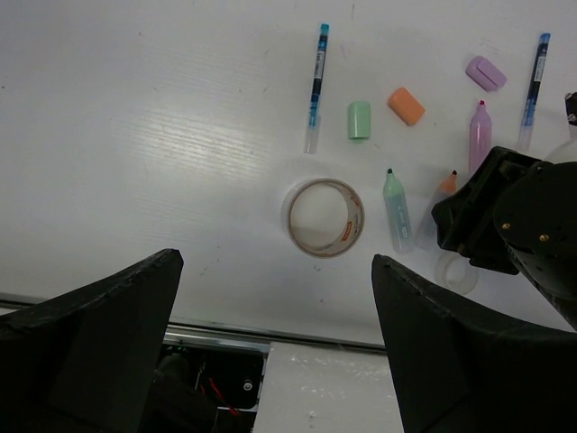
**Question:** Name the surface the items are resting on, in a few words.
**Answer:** a white tabletop

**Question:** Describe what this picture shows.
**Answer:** A roll of tape, several pens and highlighters, and some loose caps lie on a white surface, with dark gripper fingers at the bottom and another black robotic-looking device at the right.

**Question:** Between the point located at (325, 216) and the surface at (492, 265), what's closest to the camera?
**Answer:** the surface at (492, 265)

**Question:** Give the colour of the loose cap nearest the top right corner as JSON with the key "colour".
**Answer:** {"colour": "purple"}

**Question:** In this photo, does the surface at (292, 37) lie less than 0.17 metres from the point the shot was taken from? Return a boolean.
**Answer:** false

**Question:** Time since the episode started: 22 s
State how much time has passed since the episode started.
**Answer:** 22 seconds have passed since the episode started.

**Question:** Say the depth of the surface at (315, 182). Report lengths in meters.
**Answer:** 0.372 metres

